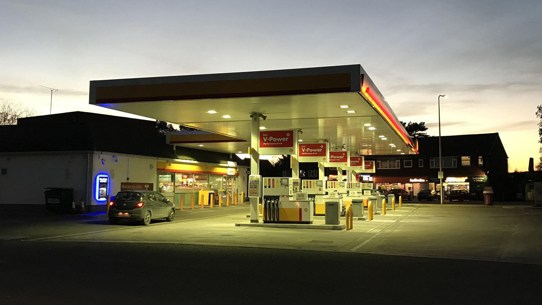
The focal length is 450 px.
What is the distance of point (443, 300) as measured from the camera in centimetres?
668

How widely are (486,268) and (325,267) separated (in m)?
3.31

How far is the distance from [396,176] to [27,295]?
62.3 metres

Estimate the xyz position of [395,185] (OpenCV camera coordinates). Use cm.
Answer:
(1792, 478, 6550)

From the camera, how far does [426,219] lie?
2298 cm

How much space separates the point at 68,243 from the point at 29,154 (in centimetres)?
1547

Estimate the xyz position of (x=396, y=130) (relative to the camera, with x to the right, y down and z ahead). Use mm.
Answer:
(6684, -1148, 24156)

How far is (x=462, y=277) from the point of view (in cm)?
844

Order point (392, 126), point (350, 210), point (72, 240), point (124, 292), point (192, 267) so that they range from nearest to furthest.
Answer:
point (124, 292) < point (192, 267) < point (72, 240) < point (350, 210) < point (392, 126)

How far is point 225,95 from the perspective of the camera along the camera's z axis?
1556 cm

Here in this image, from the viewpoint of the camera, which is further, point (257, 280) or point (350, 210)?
point (350, 210)

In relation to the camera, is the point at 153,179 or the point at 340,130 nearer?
the point at 340,130

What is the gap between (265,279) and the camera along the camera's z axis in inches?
321

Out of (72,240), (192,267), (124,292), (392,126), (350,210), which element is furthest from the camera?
(392,126)

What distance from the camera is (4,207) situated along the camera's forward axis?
86.1 ft

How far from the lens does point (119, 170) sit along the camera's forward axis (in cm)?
2692

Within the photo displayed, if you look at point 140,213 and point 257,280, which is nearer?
point 257,280

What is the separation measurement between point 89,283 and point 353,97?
1058 cm

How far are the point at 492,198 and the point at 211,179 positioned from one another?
24.3m

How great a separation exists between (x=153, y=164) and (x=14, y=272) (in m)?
22.0

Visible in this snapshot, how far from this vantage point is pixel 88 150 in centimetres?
2467

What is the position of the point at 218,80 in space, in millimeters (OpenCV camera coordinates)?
(-1800, -2475, 15539)

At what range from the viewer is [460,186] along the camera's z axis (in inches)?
2373
